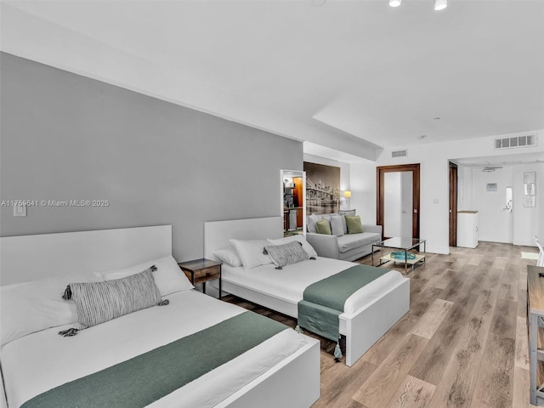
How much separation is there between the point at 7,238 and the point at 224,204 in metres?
2.20

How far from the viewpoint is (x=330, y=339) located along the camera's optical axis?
250 cm

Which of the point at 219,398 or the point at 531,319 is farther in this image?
the point at 531,319

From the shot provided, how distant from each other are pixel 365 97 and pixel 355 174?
444 cm

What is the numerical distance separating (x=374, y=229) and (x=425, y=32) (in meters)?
4.96

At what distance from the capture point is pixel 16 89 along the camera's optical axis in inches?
86.5

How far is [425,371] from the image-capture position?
223 cm

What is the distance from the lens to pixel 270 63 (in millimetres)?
2730

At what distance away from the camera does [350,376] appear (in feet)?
7.15

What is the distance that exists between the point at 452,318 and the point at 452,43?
2785mm

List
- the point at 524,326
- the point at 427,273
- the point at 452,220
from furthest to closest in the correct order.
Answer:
the point at 452,220
the point at 427,273
the point at 524,326

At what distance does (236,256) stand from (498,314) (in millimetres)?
3110

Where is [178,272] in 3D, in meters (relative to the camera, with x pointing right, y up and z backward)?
(-0.90, -0.66, -2.74)

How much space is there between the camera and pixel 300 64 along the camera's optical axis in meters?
2.73

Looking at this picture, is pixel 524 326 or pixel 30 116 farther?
pixel 524 326

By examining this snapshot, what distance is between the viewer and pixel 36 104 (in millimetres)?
2295

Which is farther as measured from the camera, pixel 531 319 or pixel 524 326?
pixel 524 326

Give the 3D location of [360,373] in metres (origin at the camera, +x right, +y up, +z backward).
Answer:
(0.70, -1.33, -2.21)

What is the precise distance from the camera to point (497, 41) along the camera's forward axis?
233 centimetres

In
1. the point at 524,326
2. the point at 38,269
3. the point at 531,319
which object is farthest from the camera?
the point at 524,326

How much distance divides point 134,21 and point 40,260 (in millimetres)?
2009

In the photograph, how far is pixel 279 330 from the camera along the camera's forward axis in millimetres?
1912

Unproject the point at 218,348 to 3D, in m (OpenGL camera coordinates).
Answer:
(-0.32, -0.86, -1.68)
